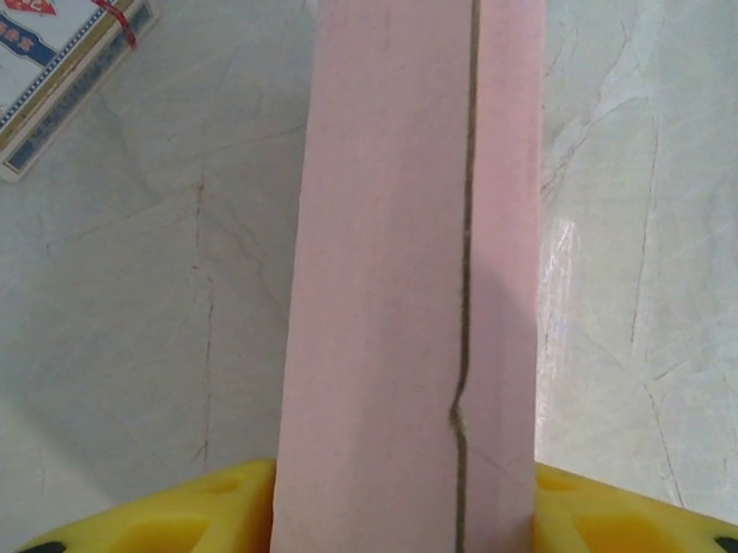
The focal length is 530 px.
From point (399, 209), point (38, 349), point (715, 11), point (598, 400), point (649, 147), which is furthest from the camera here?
point (715, 11)

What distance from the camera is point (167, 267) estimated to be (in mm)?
196

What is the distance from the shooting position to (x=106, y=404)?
0.604ft

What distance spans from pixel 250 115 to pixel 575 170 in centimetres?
13.9

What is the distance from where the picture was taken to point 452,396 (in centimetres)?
6.3

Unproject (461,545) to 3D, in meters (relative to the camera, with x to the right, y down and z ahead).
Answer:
(0.011, 0.032, 0.061)

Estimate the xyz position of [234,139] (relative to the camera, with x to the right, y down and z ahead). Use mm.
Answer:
(-53, -54, 209)

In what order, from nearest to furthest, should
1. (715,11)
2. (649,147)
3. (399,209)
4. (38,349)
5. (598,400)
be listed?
(399,209) → (38,349) → (598,400) → (649,147) → (715,11)

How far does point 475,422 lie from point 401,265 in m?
0.022

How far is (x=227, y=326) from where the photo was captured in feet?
0.639

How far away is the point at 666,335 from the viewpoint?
21.9cm

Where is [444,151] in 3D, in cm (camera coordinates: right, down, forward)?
(1.0, -1.6, 6.9)

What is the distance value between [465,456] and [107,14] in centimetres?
20.3

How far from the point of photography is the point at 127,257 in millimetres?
195

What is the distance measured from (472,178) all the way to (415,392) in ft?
0.092

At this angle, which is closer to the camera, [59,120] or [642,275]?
[59,120]

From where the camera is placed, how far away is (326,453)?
6.9cm

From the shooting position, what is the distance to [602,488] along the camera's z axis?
0.076 metres

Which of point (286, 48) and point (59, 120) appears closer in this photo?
point (59, 120)

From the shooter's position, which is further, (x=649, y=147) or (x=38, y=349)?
(x=649, y=147)

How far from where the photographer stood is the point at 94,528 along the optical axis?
0.220ft

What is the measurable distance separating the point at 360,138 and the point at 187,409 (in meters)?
0.145

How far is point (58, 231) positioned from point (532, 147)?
18.2 cm
